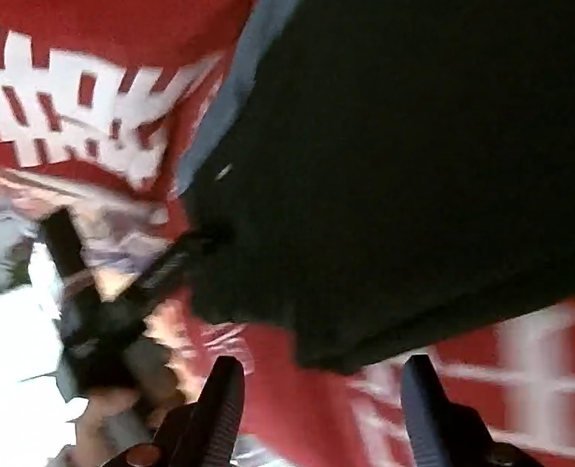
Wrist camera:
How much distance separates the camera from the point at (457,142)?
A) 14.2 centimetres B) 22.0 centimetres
A
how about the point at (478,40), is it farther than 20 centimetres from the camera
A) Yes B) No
B
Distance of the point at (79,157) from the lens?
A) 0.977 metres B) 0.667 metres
B
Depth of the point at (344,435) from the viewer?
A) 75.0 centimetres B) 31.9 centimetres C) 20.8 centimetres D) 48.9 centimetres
B
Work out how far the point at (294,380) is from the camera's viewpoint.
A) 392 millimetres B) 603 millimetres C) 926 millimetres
A
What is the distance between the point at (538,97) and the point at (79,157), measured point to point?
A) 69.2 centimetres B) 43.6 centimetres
A
